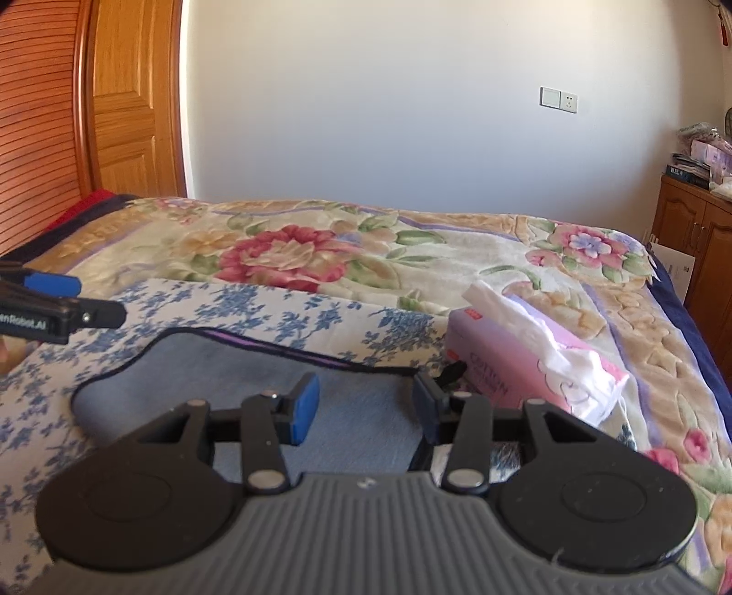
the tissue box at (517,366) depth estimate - 234 millimetres
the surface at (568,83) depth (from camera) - 1029 millimetres
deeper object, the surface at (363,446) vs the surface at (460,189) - the surface at (460,189)
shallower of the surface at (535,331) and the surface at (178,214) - the surface at (535,331)
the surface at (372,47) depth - 1190 millimetres
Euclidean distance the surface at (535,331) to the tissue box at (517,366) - 30 millimetres
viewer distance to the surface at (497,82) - 1132 millimetres
